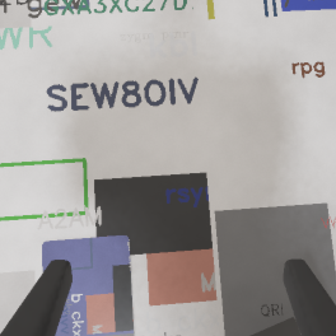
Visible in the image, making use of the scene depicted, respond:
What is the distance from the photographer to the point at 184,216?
269mm

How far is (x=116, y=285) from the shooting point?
263mm

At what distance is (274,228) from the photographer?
0.270 metres

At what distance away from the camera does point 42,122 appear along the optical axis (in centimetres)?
27.3

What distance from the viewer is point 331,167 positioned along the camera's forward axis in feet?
0.901

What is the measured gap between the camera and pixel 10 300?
261 mm

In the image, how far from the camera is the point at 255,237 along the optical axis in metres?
0.269

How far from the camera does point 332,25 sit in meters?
0.285
